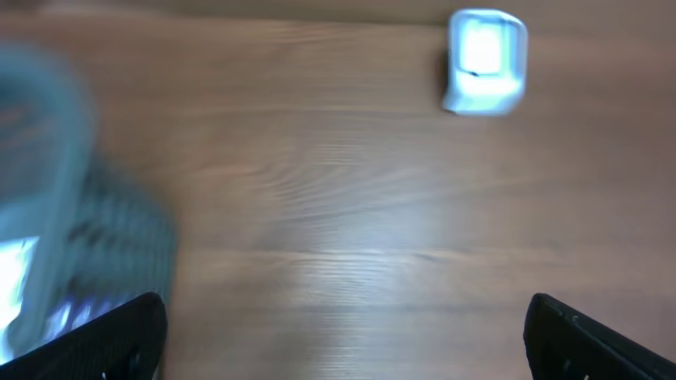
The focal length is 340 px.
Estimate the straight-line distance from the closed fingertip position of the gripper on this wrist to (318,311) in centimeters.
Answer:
36.7

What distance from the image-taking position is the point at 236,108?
508 mm

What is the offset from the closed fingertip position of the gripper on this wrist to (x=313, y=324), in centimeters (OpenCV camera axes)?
(-3.3, 13.6, 34.1)

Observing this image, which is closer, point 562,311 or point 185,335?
point 562,311

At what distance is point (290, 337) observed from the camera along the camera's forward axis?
1.412ft

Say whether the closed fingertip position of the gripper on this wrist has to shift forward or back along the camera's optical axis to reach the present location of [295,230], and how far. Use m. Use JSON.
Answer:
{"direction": "forward", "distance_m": 0.371}

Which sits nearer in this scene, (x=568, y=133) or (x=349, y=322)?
(x=349, y=322)

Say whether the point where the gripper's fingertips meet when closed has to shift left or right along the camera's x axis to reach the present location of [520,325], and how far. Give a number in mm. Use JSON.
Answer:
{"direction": "right", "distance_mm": 48}

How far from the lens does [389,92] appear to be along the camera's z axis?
0.54 metres

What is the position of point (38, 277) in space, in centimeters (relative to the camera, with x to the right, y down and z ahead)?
(-35.9, 10.2, 40.5)

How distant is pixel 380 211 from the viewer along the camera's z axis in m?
0.48

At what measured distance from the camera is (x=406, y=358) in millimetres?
434

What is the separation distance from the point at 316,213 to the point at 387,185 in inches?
4.31

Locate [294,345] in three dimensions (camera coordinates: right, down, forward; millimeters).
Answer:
(-57, 193, 428)

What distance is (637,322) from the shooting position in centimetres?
46.7

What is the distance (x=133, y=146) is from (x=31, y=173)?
13.1 cm

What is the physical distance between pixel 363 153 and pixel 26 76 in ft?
1.66

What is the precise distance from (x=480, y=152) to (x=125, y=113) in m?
0.53

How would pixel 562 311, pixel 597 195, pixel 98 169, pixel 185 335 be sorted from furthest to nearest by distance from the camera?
pixel 597 195 → pixel 98 169 → pixel 185 335 → pixel 562 311

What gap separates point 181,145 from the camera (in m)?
0.49

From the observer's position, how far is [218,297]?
43.6 centimetres

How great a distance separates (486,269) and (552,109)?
29.0 cm

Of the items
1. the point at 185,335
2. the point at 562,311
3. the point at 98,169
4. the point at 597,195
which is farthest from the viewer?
the point at 597,195

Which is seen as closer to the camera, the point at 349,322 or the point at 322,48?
the point at 349,322

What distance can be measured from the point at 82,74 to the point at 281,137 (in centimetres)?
31.2

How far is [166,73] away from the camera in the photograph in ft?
1.69

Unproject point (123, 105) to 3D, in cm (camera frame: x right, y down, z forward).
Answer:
(-31.5, -12.6, 49.6)
